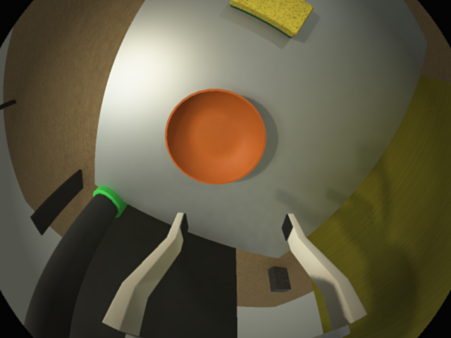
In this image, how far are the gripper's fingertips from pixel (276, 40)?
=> 24.0 centimetres.
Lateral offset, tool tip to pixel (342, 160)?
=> 22.1 centimetres to the right.
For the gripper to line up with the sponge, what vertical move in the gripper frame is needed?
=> 22.0 centimetres up.
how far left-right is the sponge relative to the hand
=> 5.6 centimetres to the right.
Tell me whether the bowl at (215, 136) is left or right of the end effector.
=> Left.
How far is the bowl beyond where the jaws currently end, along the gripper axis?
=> 14.2 centimetres.
